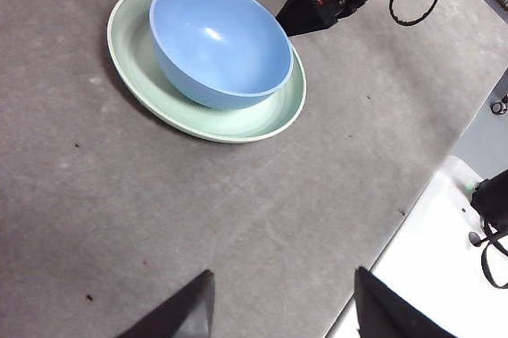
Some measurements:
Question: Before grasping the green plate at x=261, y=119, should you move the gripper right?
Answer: no

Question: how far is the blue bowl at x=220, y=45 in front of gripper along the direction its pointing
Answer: About 362 mm along the axis.

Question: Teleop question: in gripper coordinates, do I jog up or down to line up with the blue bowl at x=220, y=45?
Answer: The gripper should go up.

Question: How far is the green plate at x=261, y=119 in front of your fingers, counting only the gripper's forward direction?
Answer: Around 313 mm to go.

